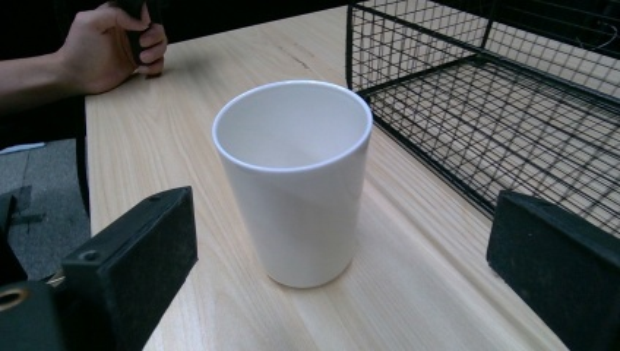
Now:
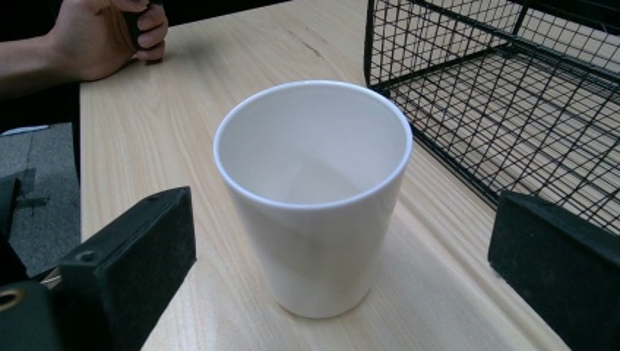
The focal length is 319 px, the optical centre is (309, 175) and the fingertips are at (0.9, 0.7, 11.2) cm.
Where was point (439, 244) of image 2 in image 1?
[416, 230]
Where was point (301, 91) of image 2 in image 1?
[285, 88]
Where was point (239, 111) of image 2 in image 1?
[232, 104]
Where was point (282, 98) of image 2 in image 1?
[269, 95]
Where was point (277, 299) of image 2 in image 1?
[267, 272]
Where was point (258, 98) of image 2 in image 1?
[249, 94]
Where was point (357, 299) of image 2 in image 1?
[338, 270]
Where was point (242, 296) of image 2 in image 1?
[237, 273]
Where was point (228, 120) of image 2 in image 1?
[224, 110]
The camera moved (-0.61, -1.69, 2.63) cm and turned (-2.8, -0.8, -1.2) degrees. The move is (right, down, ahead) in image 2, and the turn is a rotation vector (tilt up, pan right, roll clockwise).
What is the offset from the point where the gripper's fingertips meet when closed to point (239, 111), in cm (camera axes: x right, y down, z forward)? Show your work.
Match in image 1: (232, 104)
Lens distortion: small
Without the rotation = (232, 104) rotated by (2.8, 0.8, 1.2) degrees = (237, 86)
Disparity in y = 86 - 111 = -25 px
Pixels from centre = 86 - 175 = -89 px
Depth = (focal length * move down - pixels from centre * move ahead) / disparity = (319 * (-1.69) - (-89) * 2.63) / (-25) = (-539.11 - (-234.07)) / (-25) = -305.04 / (-25) = 12.2 cm
Right of the camera = (x - centre x) * depth / focal length = (239 - 309) * 12.2 / 319 = -2.7 cm
Down from the camera = (y - centre y) * depth / focal length = (111 - 175) * 12.2 / 319 = -2.4 cm
From the fingertips = (right, down, depth) - fingertips = (-2.7, -2.4, 12.2) - (0.9, 0.7, 11.2) = (-3.6, -3.1, 1.0) cm
If I closed now, would that point be between the fingertips? no
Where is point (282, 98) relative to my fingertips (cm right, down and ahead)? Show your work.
Match in image 1: (269, 95)
Lens distortion: small
Without the rotation = (269, 95) rotated by (2.8, 0.8, 1.2) degrees = (275, 78)
Disparity in y = 78 - 98 = -20 px
Pixels from centre = 78 - 175 = -97 px
Depth = (focal length * move down - pixels from centre * move ahead) / disparity = (319 * (-1.69) - (-97) * 2.63) / (-20) = (-539.11 - (-255.11)) / (-20) = -284 / (-20) = 14.2 cm
Right of the camera = (x - centre x) * depth / focal length = (282 - 309) * 14.2 / 319 = -1.2 cm
Down from the camera = (y - centre y) * depth / focal length = (98 - 175) * 14.2 / 319 = -3.4 cm
From the fingertips = (right, down, depth) - fingertips = (-1.2, -3.4, 14.2) - (0.9, 0.7, 11.2) = (-2.1, -4.1, 3.0) cm
If I closed now, would that point be between the fingertips? no
